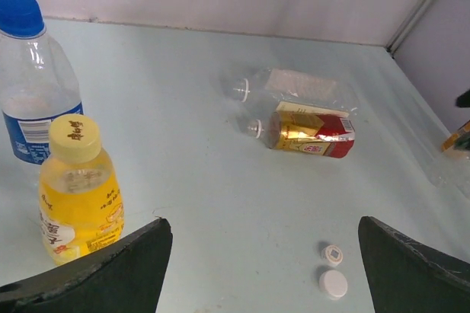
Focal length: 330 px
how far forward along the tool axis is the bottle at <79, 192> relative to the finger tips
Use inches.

approx. 2.6 in

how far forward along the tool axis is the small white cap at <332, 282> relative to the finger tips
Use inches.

approx. 4.0 in

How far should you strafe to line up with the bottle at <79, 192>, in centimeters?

left by 13.4 cm

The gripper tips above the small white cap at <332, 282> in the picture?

yes

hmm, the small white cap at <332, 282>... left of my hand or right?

right

